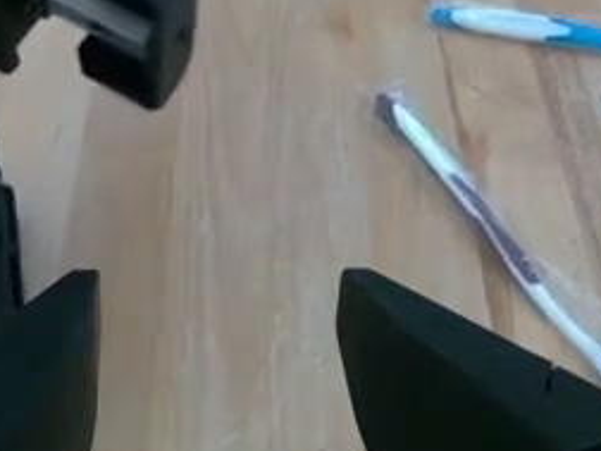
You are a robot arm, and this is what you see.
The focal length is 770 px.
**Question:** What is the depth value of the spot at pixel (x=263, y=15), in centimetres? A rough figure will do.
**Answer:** 44

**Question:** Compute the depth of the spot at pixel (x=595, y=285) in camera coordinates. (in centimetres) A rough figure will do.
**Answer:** 37

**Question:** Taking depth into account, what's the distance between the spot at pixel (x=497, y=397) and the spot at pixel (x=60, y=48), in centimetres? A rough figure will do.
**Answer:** 38

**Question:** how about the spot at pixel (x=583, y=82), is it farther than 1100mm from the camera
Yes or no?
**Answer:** no

